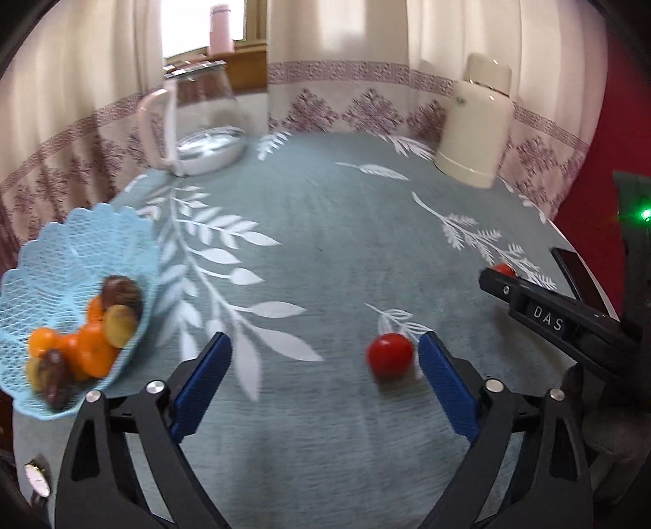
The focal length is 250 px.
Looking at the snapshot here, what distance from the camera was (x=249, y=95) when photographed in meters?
0.487

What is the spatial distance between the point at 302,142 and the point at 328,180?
0.173m

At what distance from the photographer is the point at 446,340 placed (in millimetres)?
168

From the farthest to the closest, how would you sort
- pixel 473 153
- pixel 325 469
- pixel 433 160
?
pixel 433 160
pixel 473 153
pixel 325 469

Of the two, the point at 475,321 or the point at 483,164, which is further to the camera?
the point at 483,164

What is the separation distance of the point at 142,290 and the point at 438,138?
709mm

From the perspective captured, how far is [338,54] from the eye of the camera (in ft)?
1.362

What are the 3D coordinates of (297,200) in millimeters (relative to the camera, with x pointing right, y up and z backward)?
(-31, 80, -294)

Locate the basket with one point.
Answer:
(49,261)

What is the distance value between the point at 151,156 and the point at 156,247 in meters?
0.245

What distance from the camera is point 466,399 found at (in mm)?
61

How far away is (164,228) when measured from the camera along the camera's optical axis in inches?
9.90

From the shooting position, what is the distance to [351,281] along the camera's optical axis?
0.209 meters

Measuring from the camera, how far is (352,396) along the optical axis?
141mm

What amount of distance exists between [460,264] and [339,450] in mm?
201

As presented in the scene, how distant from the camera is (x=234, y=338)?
0.166m

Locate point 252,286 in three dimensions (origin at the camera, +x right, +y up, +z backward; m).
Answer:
(-0.058, -0.016, -0.201)

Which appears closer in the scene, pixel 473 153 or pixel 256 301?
pixel 256 301
